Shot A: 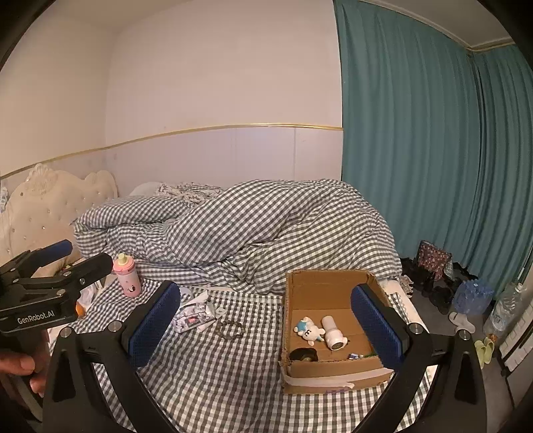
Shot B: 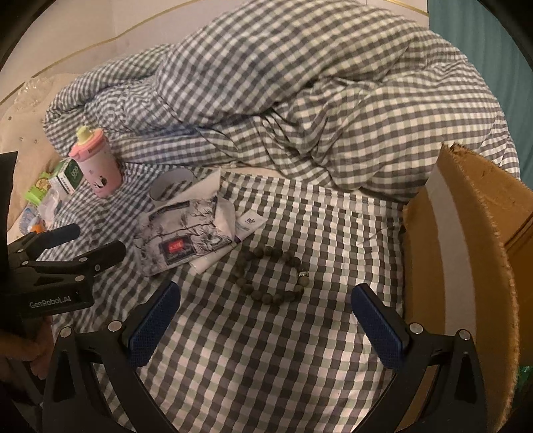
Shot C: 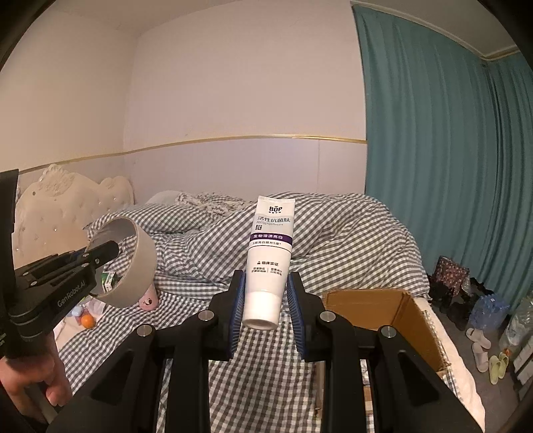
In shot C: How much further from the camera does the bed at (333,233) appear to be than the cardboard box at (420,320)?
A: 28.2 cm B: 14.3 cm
A
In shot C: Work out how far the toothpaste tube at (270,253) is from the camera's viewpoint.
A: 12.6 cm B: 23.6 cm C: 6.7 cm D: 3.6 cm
A
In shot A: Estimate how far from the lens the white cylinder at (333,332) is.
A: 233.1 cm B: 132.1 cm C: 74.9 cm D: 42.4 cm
D
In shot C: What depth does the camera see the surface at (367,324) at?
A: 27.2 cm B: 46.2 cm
B
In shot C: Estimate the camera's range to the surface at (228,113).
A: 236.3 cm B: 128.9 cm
B
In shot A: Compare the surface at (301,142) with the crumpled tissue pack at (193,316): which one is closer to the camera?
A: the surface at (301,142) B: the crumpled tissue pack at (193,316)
B
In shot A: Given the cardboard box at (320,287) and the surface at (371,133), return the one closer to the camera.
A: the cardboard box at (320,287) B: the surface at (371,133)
A
